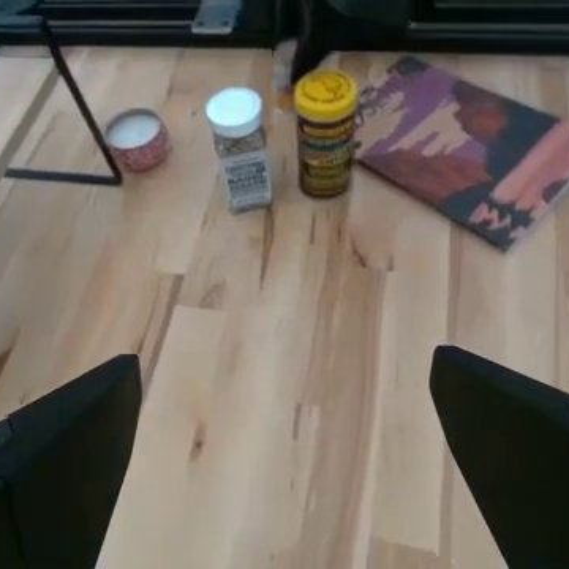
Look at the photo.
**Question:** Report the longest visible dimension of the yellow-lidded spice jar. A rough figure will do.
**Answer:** 11cm.

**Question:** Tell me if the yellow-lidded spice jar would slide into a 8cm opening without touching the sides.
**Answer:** Yes.

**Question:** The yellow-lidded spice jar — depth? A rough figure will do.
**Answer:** 40cm.

